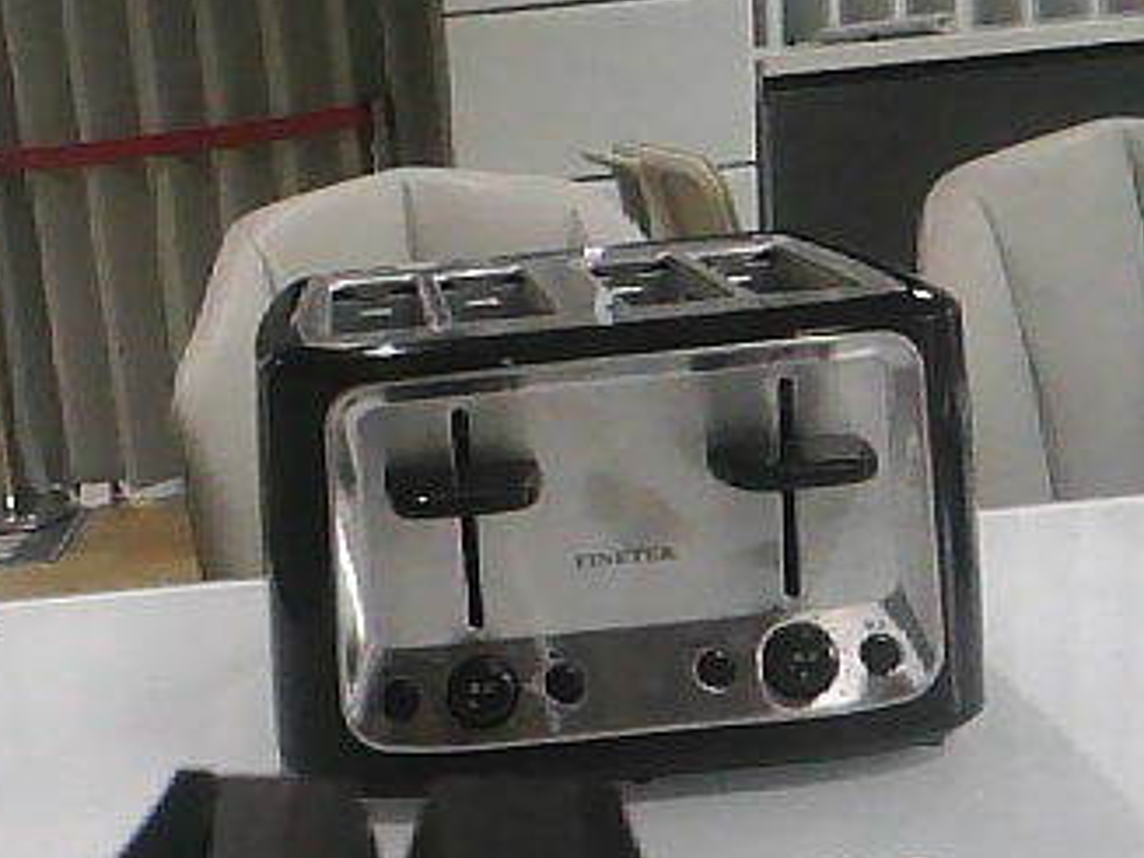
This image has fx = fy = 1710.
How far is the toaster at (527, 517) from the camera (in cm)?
59.6
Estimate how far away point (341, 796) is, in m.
0.115
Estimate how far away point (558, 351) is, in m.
0.577
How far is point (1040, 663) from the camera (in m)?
0.698
